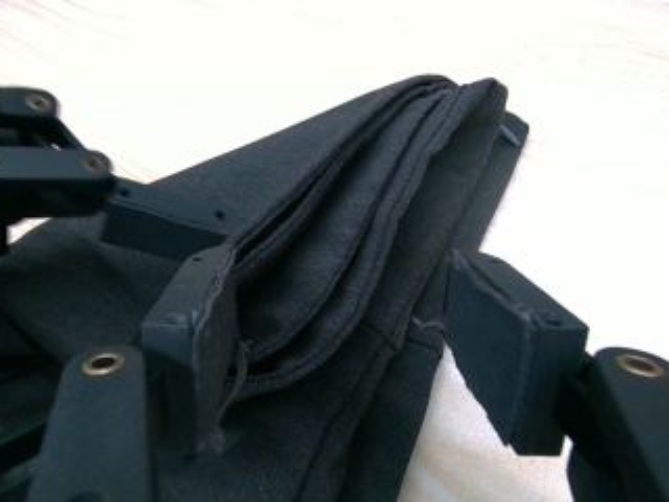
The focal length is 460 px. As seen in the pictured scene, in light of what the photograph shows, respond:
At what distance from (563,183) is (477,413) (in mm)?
97

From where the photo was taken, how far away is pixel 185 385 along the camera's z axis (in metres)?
0.067

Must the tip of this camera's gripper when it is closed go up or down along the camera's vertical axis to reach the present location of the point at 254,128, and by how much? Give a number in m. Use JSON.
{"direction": "up", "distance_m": 0.069}

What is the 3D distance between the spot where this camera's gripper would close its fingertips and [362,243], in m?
0.020

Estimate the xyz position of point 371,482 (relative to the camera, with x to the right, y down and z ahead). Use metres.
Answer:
(0.010, 0.062, 0.123)

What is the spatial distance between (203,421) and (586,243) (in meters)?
0.153

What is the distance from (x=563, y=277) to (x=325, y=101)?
13.7 centimetres

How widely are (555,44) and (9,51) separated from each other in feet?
1.193

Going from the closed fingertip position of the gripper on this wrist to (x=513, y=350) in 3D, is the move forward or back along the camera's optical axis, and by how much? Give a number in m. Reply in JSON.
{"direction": "back", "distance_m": 0.038}

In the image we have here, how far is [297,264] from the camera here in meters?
0.122

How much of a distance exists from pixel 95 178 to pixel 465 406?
130mm

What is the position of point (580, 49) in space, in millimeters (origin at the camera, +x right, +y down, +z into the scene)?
(114, -94, 220)

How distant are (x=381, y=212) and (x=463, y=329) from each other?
55mm

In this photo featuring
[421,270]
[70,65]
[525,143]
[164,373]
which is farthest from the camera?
[70,65]

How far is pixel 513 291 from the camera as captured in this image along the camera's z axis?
7.9cm

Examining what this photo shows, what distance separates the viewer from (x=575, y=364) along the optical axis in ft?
0.233

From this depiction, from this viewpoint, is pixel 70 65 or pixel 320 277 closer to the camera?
pixel 320 277

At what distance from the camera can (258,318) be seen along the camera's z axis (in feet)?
0.368

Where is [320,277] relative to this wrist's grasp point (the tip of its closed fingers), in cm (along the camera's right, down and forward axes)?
(-0.4, 0.0, 0.4)

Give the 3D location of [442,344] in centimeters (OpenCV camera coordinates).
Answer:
(3.4, 2.9, 14.7)

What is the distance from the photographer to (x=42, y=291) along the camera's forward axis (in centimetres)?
12.9

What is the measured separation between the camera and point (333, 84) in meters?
0.237

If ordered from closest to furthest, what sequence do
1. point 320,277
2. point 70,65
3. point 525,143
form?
point 320,277
point 525,143
point 70,65

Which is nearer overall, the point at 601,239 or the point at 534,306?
the point at 534,306

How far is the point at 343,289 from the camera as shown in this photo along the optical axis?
0.120 metres

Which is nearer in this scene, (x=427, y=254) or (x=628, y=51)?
(x=427, y=254)

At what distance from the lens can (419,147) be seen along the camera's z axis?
15.8cm
